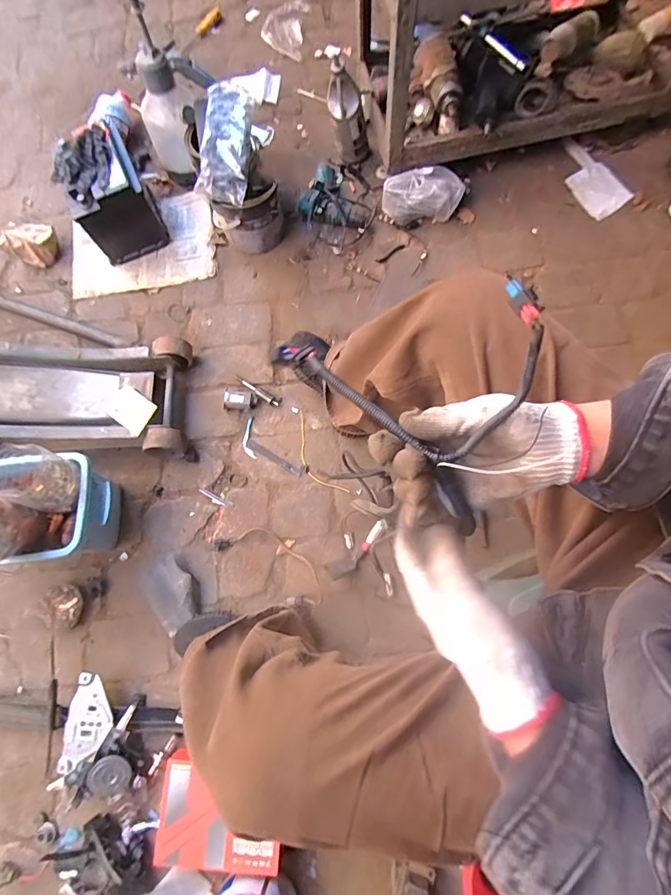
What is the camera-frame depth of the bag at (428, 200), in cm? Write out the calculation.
Edge pixels: (382, 192), (466, 192)
True span parallel to the image plane ~ 20.5 cm
Span in pixels = 466 - 382 = 84 px
Focal length ~ 430 px
Depth = focal length * true span / span in pixels = 430 * 20.5 / 84 = 104.9 cm
